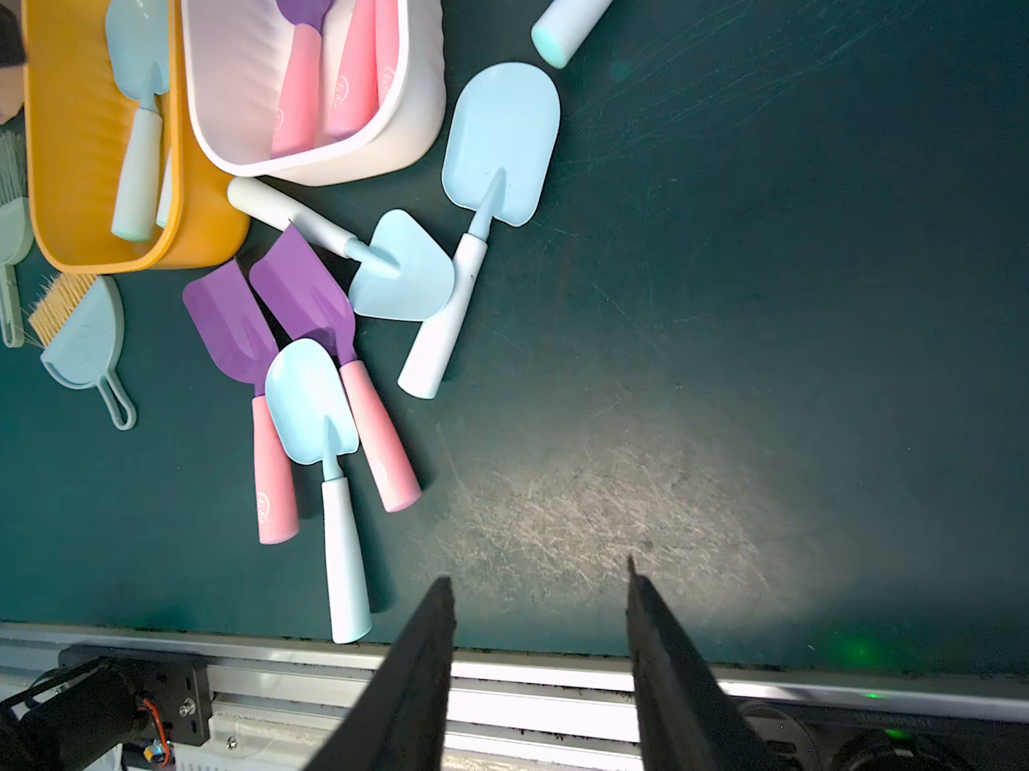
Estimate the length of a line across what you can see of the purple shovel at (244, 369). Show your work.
Physical span ≈ 20.0 cm
Opposite edges: (213, 270), (297, 532)
Span in the image = √((297 − 213)² + (532 − 270)²) = 275 px
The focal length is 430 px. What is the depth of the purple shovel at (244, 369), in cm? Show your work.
Distance from the camera = focal length × physical span ÷ span in the image = 430 × 20.0 ÷ 275 = 31.3 cm
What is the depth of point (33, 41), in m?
0.332
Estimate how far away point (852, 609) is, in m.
0.232
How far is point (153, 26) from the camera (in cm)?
36.4
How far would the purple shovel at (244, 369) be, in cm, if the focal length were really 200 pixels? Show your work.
Distance from the camera = focal length × physical span ÷ span in the image = 200 × 20.0 ÷ 275 = 14.5 cm
